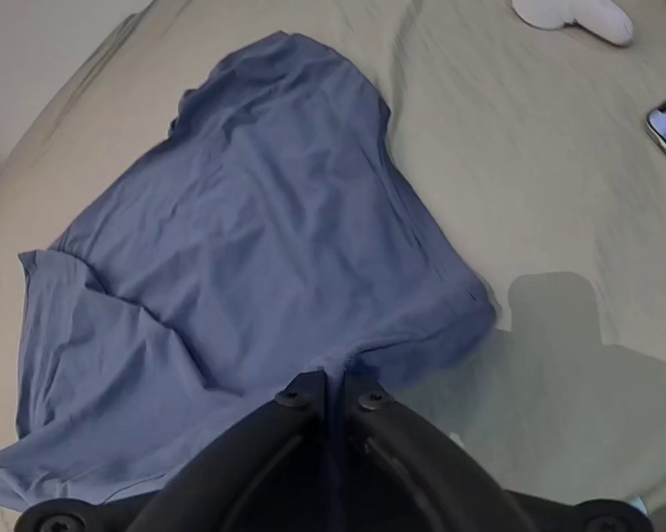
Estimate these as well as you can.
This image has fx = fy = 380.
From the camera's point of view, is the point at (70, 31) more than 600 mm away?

yep

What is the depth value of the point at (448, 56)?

320 mm

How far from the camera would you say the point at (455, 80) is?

306 mm

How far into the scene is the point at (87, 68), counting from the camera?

1026 mm

